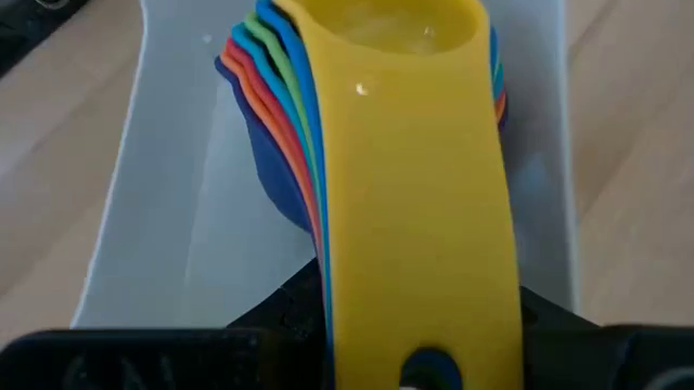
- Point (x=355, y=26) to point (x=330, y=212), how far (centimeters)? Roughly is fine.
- 4 centimeters
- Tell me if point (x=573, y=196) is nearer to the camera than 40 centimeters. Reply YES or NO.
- YES
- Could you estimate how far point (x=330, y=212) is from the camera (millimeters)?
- 67 millimeters
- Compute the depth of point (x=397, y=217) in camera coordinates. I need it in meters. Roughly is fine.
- 0.07 meters
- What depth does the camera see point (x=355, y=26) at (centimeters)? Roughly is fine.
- 8 centimeters
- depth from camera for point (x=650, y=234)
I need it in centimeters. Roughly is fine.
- 17 centimeters
